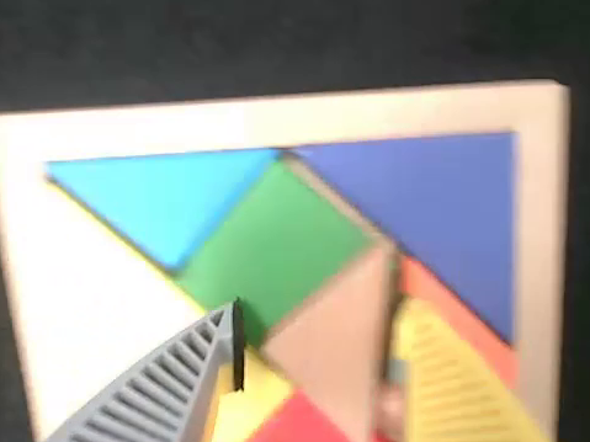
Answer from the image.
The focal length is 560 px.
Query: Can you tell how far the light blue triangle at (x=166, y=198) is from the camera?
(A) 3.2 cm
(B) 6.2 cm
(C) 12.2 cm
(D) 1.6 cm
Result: C
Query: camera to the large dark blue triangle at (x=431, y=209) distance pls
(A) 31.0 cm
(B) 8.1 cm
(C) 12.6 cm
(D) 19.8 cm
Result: C
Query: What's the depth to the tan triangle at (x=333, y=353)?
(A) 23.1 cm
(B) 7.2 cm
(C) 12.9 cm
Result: C
